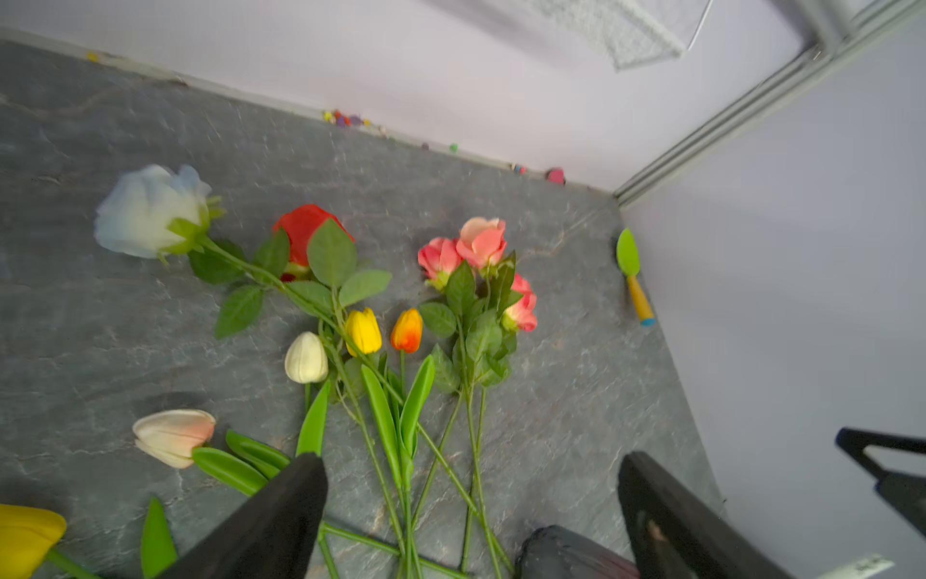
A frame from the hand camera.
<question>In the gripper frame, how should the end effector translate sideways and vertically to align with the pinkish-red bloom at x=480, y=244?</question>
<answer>Right 0.017 m, then down 0.053 m.</answer>
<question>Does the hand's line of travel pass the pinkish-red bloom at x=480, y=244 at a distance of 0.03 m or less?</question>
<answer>Nope.</answer>
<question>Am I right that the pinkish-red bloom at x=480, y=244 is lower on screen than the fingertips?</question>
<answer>Nope.</answer>
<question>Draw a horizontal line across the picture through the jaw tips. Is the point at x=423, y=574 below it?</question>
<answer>Yep.</answer>
